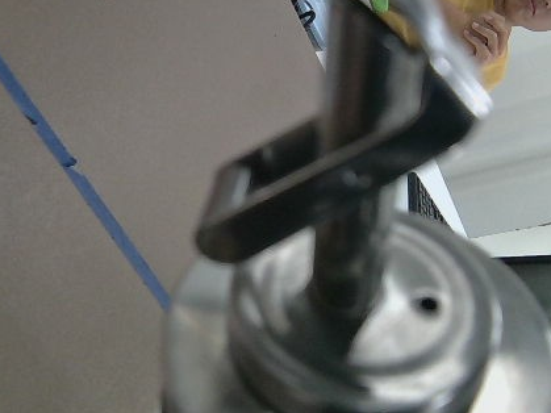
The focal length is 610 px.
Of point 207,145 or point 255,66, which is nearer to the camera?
point 207,145

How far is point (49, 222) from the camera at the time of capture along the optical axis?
305mm

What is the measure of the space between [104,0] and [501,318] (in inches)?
12.86

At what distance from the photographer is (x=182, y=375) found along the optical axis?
136 mm

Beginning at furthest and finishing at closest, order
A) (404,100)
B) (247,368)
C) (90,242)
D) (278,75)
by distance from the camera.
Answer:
1. (278,75)
2. (90,242)
3. (247,368)
4. (404,100)

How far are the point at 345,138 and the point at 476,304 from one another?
51mm

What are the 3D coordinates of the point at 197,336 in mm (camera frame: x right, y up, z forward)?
(-18, -30, 143)

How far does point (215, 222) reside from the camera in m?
0.12

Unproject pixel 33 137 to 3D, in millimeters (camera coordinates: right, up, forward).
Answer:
(-124, 35, 308)

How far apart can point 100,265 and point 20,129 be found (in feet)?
0.27

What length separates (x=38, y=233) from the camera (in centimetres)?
29.8

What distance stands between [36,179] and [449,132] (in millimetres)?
245

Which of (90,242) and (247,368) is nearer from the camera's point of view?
(247,368)

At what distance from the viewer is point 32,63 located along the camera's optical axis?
31.7cm

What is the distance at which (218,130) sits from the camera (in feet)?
1.52

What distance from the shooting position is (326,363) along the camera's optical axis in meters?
0.13

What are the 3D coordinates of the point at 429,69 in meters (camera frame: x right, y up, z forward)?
(0.027, 0.024, 0.107)

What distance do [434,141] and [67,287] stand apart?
242mm

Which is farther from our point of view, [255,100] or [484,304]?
[255,100]

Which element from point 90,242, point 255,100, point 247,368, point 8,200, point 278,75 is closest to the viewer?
point 247,368

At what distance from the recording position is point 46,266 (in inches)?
11.75

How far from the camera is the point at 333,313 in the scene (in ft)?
0.45

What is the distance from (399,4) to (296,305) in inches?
2.72
